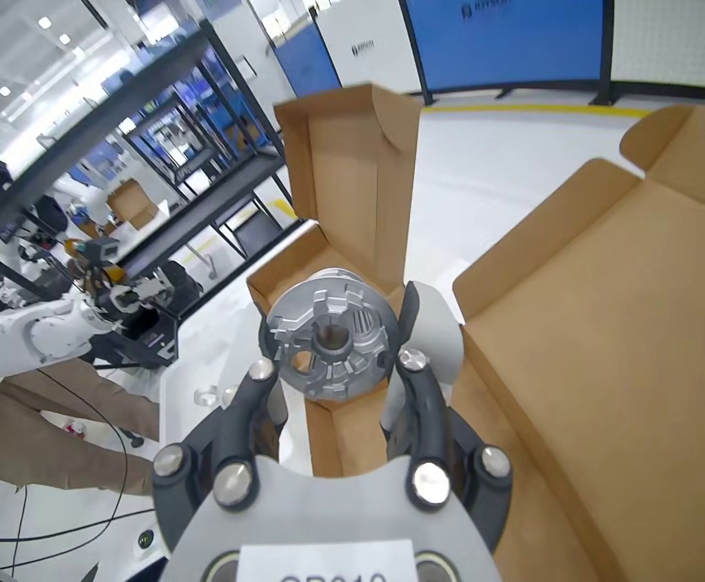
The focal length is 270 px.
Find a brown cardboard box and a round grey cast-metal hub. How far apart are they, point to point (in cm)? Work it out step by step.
Brown cardboard box: at (348, 142), depth: about 38.2 cm
Round grey cast-metal hub: at (331, 326), depth: about 10.9 cm
Gap across the image: about 23.1 cm
Depth gap = 38.2 - 10.9 = 27.3 cm
Total distance = sqrt(gap across the image^2 + depth gap^2) = sqrt(23.1^2 + 27.3^2) = 35.8 cm
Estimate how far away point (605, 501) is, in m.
0.157
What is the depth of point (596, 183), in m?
0.210
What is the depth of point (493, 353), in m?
0.251
